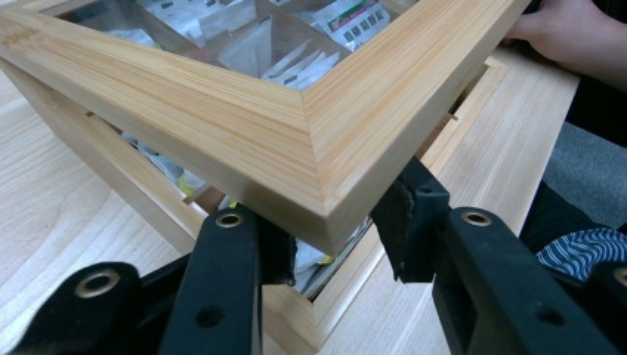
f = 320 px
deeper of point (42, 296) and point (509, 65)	Point (509, 65)
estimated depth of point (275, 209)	7.3 cm
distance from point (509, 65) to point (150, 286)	41.9 cm
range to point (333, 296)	12.6 cm
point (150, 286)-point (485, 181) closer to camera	Point (150, 286)
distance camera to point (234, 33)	21.5 cm
